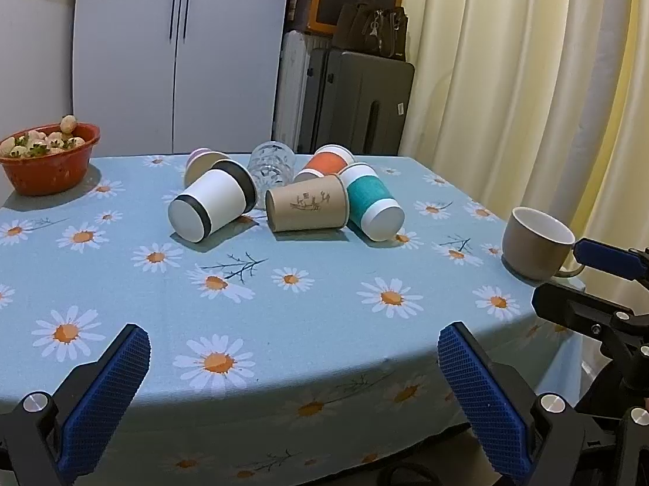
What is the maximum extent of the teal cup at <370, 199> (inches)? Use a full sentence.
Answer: Measured along its longest side, the teal cup at <370, 199> is about 4.3 inches.
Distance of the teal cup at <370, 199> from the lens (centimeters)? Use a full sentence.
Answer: Along the camera's viewing axis, the teal cup at <370, 199> is 43.4 centimeters out.
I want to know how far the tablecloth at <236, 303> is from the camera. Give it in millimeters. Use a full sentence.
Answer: From where the picture was taken, the tablecloth at <236, 303> is about 320 millimeters away.
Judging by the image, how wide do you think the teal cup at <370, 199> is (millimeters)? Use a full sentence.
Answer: To fit around the teal cup at <370, 199>, the fingers should spread 58 millimeters.
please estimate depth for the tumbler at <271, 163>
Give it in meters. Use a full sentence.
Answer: The range from the camera to the tumbler at <271, 163> is 0.474 meters.
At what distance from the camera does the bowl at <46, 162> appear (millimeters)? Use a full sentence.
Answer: The camera is separated from the bowl at <46, 162> by 396 millimeters.
